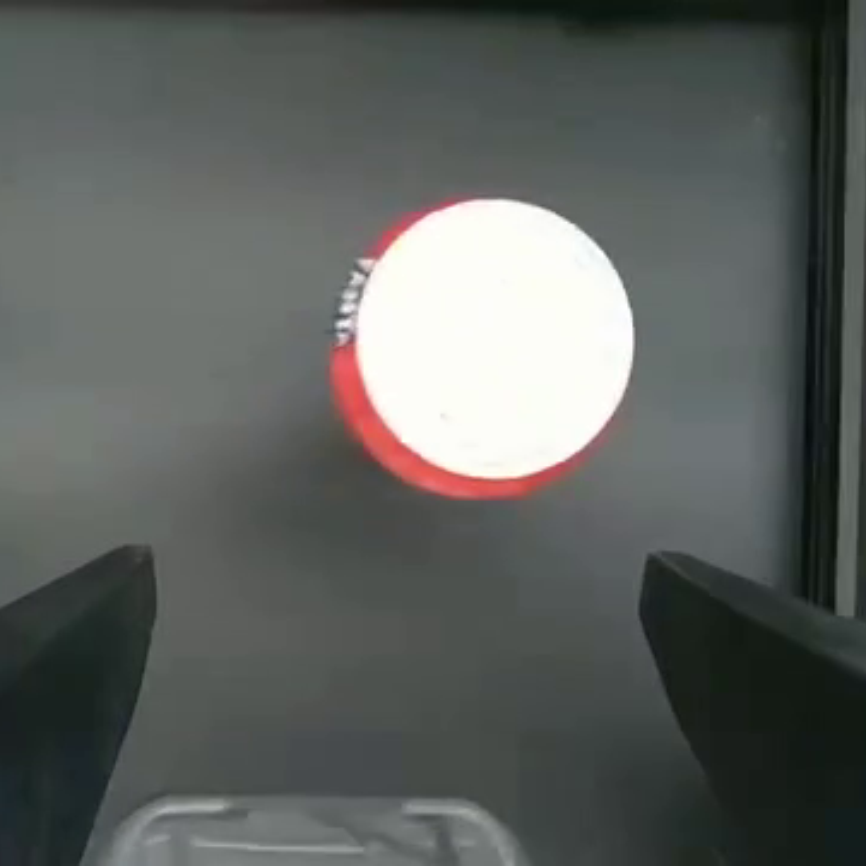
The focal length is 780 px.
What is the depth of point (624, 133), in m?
0.279
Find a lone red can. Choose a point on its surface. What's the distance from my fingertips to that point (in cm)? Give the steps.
Where the fingertips would meet: at (402, 569), depth ≈ 10.9 cm
Lone red can: at (484, 345), depth ≈ 15.6 cm
Forward = object depth - fingertip depth = 15.6 - 10.9 = 4.7 cm
Right of the fingertips ≈ 2.1 cm
Down from the fingertips ≈ -3.7 cm
Total distance = √(forward² + right² + down²) = √(4.7² + 2.1² + (-3.7)²) = 6.3 cm
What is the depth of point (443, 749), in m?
0.279
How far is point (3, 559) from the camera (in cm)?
27.6
